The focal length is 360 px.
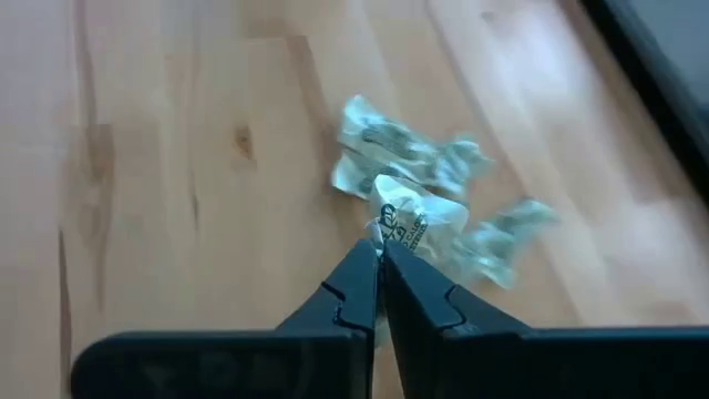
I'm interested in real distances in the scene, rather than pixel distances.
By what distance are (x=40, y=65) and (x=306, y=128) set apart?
135 millimetres

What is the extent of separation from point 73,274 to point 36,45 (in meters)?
0.122

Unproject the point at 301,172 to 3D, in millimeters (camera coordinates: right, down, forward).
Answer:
(-26, -13, 185)

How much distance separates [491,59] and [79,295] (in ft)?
0.865

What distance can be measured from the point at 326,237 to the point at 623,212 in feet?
0.598

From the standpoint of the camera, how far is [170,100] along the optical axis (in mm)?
186

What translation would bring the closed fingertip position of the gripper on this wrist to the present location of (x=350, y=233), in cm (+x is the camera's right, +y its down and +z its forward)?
(-1.1, -0.1, 6.9)

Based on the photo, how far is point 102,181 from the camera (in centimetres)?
16.4

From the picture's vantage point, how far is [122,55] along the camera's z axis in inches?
7.46

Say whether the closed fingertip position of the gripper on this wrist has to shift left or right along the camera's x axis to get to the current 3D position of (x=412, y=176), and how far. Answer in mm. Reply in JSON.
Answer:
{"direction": "right", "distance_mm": 21}

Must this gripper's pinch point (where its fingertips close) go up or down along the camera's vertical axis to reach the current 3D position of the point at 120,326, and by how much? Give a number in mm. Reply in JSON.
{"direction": "down", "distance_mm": 34}

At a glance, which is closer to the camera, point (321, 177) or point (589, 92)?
point (321, 177)

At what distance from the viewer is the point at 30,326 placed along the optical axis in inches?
5.48

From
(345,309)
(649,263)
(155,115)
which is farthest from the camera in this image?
(649,263)

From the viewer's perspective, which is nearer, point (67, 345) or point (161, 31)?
point (67, 345)

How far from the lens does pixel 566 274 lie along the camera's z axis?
0.635 feet

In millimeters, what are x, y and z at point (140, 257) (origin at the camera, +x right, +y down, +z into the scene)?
(-92, 26, 156)

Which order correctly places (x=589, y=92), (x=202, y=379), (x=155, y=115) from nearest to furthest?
(x=202, y=379)
(x=155, y=115)
(x=589, y=92)

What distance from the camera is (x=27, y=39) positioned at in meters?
0.183

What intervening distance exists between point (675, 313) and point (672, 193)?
0.079m

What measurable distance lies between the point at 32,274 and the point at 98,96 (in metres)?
0.088

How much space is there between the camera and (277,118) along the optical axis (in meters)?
0.194

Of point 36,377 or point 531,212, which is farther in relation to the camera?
point 531,212

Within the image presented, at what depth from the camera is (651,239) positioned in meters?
0.213

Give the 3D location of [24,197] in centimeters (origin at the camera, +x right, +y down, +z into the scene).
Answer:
(-14.2, 0.0, 15.5)

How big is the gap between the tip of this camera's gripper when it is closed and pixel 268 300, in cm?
7.4

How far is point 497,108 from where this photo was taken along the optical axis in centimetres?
22.8
